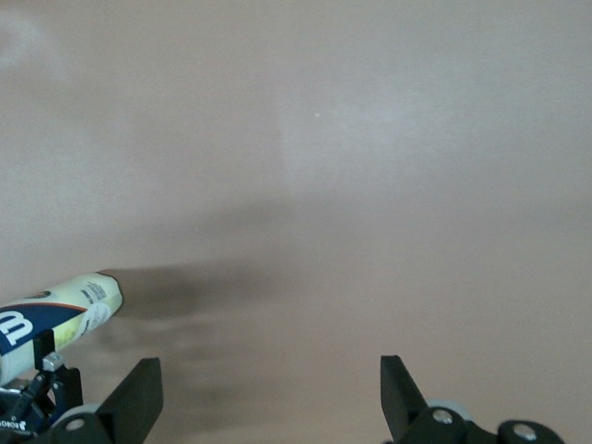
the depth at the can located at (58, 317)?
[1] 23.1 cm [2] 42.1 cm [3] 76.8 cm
2
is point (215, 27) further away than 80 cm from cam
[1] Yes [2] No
2
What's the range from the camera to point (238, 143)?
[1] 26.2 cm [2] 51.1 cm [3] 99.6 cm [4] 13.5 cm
2
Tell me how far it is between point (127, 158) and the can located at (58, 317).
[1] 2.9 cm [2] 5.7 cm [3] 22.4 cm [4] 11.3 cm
3
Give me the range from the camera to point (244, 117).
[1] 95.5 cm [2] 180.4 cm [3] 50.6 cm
3
